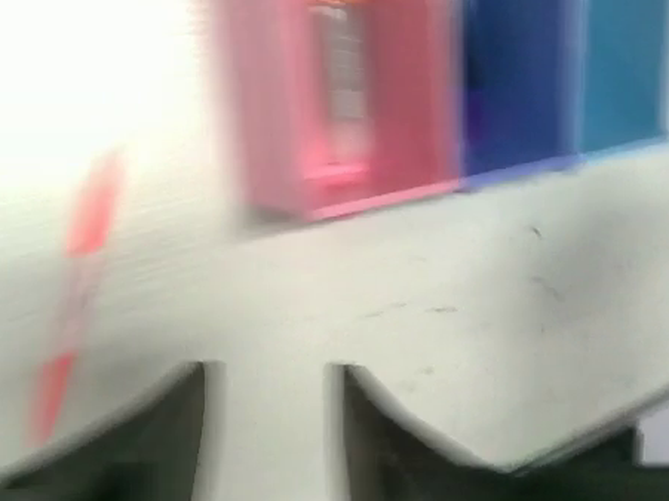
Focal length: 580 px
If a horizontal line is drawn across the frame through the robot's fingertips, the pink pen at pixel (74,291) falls above it.
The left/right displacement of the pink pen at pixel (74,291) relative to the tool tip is 0.094 m left.
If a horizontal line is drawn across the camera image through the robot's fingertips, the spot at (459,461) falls below it.
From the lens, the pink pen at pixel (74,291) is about 0.262 m away.
